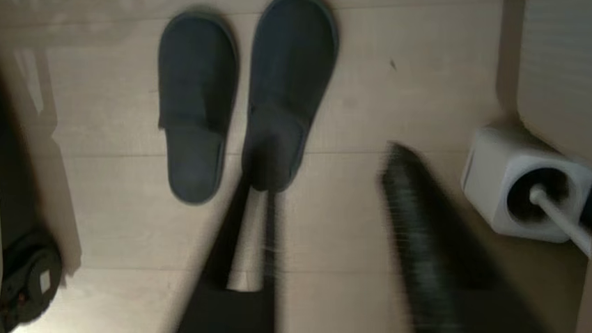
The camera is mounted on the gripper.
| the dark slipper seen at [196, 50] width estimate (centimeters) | 10.9 |
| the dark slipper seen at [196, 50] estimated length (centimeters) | 28.6 |
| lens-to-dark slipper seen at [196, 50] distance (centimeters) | 63.9 |
